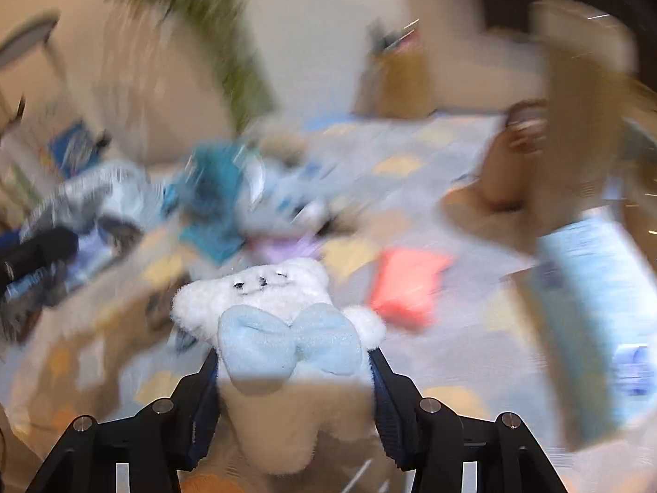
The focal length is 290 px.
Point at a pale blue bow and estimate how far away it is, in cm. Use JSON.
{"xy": [261, 350], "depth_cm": 7.7}
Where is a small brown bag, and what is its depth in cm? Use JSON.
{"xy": [507, 169], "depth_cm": 18.2}
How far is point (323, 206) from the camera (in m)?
0.24
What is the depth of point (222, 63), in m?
0.34
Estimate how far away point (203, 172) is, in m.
0.28
